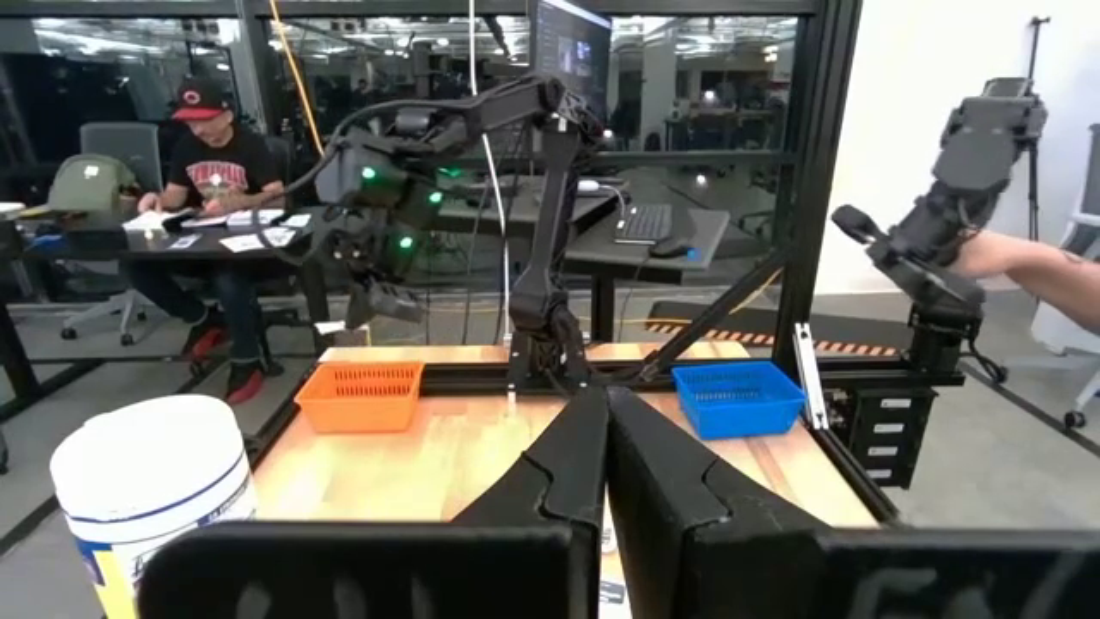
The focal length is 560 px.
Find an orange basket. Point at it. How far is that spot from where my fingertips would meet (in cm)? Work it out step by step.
Where the fingertips would meet: pixel (606, 412), depth ≈ 11.0 cm
Orange basket: pixel (341, 411), depth ≈ 73.3 cm
Ahead = object depth - fingertip depth = 73.3 - 11.0 = 62.3 cm
Right of the fingertips ≈ -29.2 cm
Down from the fingertips ≈ 10.8 cm
Distance = √(ahead² + right² + down²) = √(62.3² + (-29.2)² + 10.8²) = 69.6 cm
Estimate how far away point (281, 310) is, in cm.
291.9
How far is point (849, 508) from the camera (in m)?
0.606
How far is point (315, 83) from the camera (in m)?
3.162
